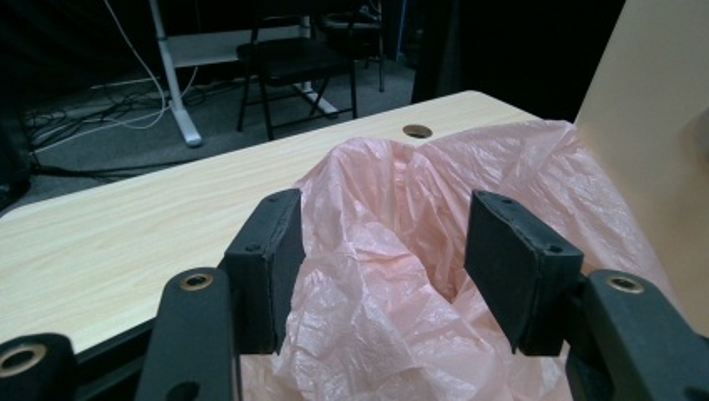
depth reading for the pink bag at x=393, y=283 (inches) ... 7
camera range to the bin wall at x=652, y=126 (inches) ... 6
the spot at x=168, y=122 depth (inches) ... 73
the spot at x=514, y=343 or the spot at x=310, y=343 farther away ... spot at x=310, y=343
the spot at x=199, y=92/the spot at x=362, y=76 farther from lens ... spot at x=362, y=76
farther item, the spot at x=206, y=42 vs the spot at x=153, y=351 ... spot at x=206, y=42
